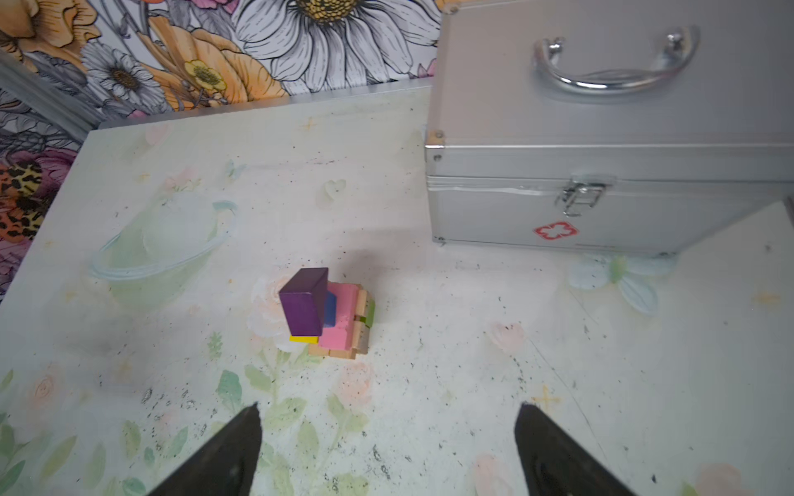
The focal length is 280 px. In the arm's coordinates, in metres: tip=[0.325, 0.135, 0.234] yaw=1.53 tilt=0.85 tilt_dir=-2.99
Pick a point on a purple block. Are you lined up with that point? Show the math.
Purple block: pixel (302, 295)
Going straight down, the gripper lands at: (431, 389)
Offset right in the image ~ -0.088 m
Offset up in the image ~ 0.069 m
Image right, in the arm's axes = (cos(yaw), sin(yaw)) = (cos(1.53), sin(1.53)) = (0.041, 0.999)
Image up, in the arm's axes = (-sin(yaw), cos(yaw)) = (-0.999, 0.041)
Move = offset right * image right + offset up * image up = -0.088 * (0.041, 0.999) + 0.069 * (-0.999, 0.041) = (-0.073, -0.085) m
Target = tip + move = (0.325, 0.135) + (-0.073, -0.085) = (0.252, 0.050) m
Length of the move = sqrt((-0.073)**2 + (-0.085)**2) = 0.112 m
Lined up (within 0.02 m)? 0.112 >= 0.02, so no
